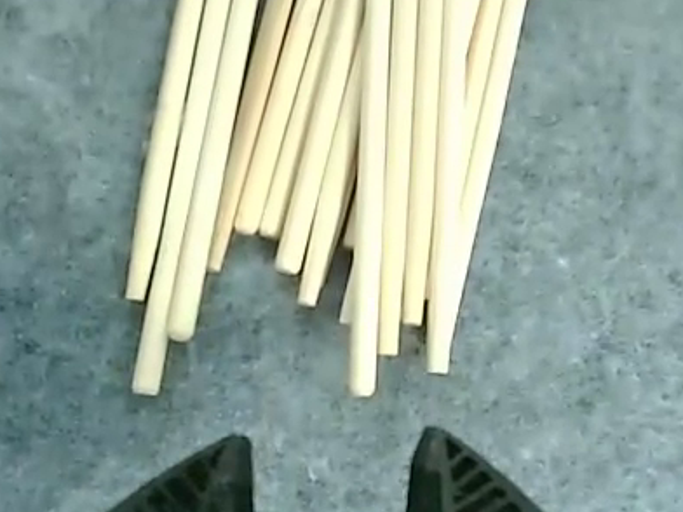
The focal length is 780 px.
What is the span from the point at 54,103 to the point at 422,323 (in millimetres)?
92

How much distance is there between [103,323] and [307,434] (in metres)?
0.049

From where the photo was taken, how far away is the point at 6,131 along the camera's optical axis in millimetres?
165

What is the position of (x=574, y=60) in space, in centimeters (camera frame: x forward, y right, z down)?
(19.4, 5.5, -4.6)

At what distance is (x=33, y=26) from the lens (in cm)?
17.0

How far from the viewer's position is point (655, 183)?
0.193m

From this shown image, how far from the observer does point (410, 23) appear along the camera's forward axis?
17.8cm

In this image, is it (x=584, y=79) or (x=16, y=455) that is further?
(x=584, y=79)

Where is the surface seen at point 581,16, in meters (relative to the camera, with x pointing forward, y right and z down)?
(0.197, 0.057, -0.057)

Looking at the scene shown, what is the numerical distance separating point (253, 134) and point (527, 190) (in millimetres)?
65

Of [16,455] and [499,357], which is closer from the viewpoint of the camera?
[16,455]

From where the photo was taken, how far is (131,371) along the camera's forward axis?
0.163 metres

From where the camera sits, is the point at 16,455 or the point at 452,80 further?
the point at 452,80

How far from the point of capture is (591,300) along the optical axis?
18.5cm

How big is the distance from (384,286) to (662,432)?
76mm

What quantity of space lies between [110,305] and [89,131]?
38mm

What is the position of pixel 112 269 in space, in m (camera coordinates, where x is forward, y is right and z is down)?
(0.165, -0.049, 0.003)

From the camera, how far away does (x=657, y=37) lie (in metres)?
0.200

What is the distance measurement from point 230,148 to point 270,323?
39mm

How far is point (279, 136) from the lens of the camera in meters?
0.173

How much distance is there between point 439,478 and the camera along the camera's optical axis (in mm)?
114
